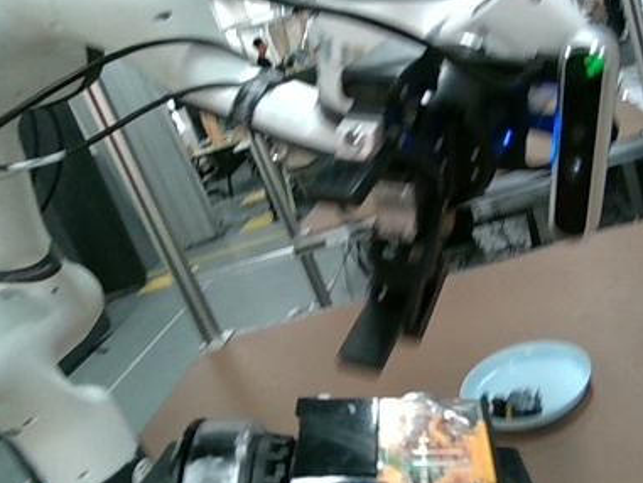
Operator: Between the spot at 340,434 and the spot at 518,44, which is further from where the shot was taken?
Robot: The spot at 518,44.
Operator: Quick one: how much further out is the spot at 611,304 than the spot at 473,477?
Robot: Approximately 0.866 metres.
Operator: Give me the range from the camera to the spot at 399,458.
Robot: Approximately 0.125 metres.
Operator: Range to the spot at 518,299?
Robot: Approximately 1.126 metres.
